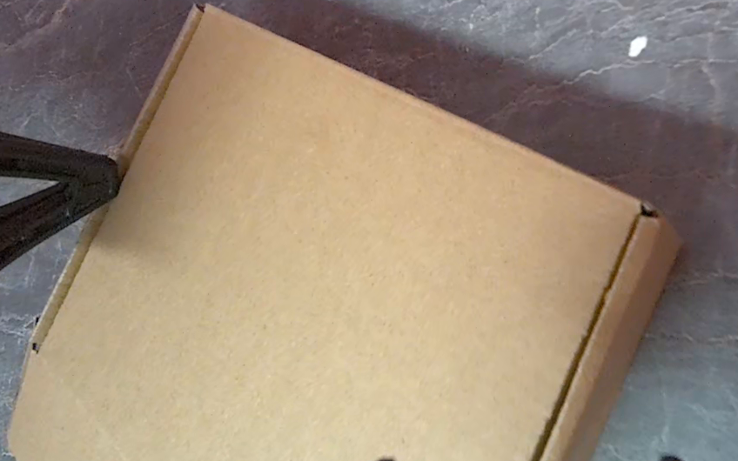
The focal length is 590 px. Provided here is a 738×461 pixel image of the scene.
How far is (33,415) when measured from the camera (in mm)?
275

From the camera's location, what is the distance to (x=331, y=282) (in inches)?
7.54

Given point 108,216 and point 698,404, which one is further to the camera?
point 108,216

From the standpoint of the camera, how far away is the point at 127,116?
33.9cm

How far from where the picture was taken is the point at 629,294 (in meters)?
0.136

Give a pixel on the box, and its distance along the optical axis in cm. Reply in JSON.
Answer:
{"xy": [325, 303], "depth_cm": 19.2}

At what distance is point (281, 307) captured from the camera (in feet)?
0.664

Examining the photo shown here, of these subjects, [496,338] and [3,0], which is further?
[3,0]

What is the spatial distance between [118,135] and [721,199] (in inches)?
11.58

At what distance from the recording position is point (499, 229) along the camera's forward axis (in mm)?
157

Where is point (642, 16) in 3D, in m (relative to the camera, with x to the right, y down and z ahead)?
(0.093, -0.068, 0.179)

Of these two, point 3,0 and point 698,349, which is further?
point 3,0

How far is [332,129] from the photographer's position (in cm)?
20.0

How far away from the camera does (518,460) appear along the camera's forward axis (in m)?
0.145

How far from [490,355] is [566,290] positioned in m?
0.026

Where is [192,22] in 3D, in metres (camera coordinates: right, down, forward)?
(-0.067, -0.080, 0.254)

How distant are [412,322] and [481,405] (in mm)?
30

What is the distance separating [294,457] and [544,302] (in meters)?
0.089
